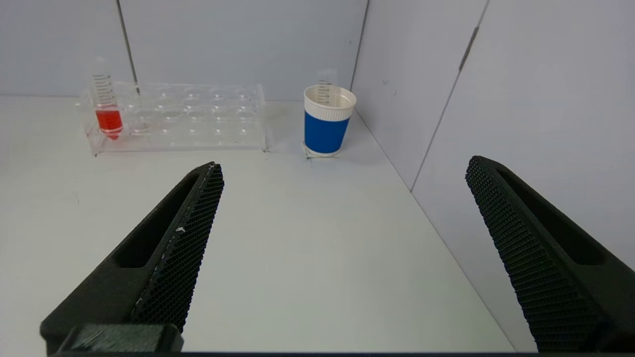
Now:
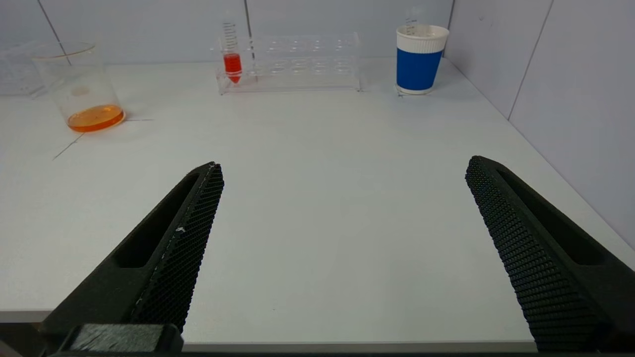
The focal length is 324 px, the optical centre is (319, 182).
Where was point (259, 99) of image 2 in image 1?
[147, 165]
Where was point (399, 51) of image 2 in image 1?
[307, 115]
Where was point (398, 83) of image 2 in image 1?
[306, 143]
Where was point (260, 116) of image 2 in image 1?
[148, 193]
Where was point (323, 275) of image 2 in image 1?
out of view
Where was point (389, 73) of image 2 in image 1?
[296, 125]
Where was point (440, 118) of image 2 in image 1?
[350, 190]
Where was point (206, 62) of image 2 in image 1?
[73, 100]
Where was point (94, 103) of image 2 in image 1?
out of view
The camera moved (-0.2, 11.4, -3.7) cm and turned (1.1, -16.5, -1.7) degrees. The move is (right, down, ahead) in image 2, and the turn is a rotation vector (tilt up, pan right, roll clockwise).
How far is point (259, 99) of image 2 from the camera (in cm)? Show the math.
Same point in image 1: (147, 165)
Lens distortion: small
Without the rotation = (147, 165) rotated by (-1.1, 16.5, 1.7) degrees = (254, 169)
Shift in y = 169 - 99 = 70 px
Pixels from centre = 169 - 182 = -13 px
Depth = (focal length * move down - pixels from centre * move ahead) / shift = (324 * 11.4 - (-13) * (-3.7)) / 70 = (3693.6 - 48.1) / 70 = 3645.5 / 70 = 52.1 cm
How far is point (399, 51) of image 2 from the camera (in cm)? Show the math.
Same point in image 1: (307, 115)
Lens distortion: small
Without the rotation = (307, 115) rotated by (-1.1, 16.5, 1.7) degrees = (404, 121)
Shift in y = 121 - 51 = 70 px
Pixels from centre = 121 - 182 = -61 px
Depth = (focal length * move down - pixels from centre * move ahead) / shift = (324 * 11.4 - (-61) * (-3.7)) / 70 = (3693.6 - 225.7) / 70 = 3467.9 / 70 = 49.5 cm
